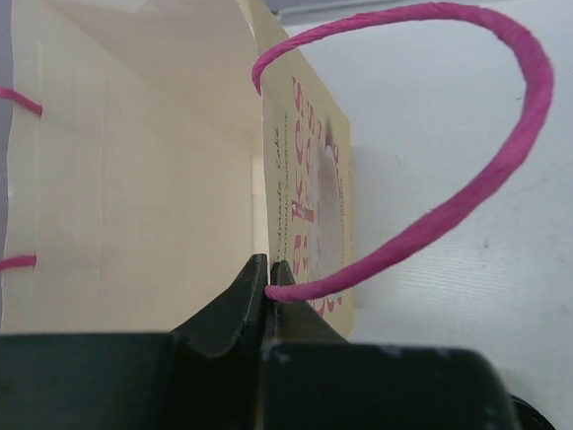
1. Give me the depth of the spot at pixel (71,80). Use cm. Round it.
In this image, the depth of the spot at pixel (71,80) is roughly 23 cm.
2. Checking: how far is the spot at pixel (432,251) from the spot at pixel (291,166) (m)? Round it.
Between the spot at pixel (432,251) and the spot at pixel (291,166), the distance is 0.30 m.
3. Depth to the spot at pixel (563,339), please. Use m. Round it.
The camera is separated from the spot at pixel (563,339) by 0.36 m.
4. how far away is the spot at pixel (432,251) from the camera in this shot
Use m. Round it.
The distance from the camera to the spot at pixel (432,251) is 0.42 m.
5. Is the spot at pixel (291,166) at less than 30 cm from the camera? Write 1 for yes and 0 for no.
1
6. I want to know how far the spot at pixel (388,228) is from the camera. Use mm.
In this image, the depth of the spot at pixel (388,228) is roughly 437 mm.
